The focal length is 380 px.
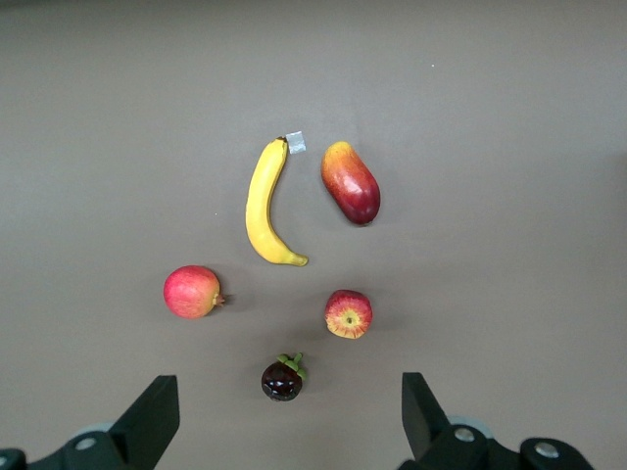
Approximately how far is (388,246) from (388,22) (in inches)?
12.84

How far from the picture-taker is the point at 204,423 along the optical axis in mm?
616

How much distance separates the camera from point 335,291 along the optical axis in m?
0.588

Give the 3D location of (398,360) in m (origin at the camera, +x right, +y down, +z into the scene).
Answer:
(0.129, 0.192, 0.597)

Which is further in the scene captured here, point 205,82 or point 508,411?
point 508,411

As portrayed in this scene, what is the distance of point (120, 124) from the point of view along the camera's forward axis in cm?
56.7

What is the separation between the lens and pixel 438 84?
55.2cm

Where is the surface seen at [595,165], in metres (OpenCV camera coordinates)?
(0.414, -0.109, 0.559)

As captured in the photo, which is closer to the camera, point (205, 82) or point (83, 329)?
point (205, 82)

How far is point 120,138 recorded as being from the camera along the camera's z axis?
56.9 centimetres

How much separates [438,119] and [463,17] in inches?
5.83

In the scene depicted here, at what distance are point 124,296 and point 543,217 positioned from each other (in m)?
0.656

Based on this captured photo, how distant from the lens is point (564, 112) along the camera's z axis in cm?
55.2

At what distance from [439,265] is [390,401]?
0.759 feet

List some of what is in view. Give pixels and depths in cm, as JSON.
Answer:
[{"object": "oblong red-yellow fruit", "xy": [352, 182], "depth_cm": 51.4}, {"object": "dark mangosteen", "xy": [282, 380], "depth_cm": 55.2}, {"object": "banana", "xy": [263, 201], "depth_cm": 54.2}, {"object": "apple", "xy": [348, 313], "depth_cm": 52.5}, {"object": "red-orange round fruit", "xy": [193, 290], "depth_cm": 53.0}]

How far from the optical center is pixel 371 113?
558 mm

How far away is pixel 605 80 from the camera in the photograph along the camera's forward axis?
0.546m
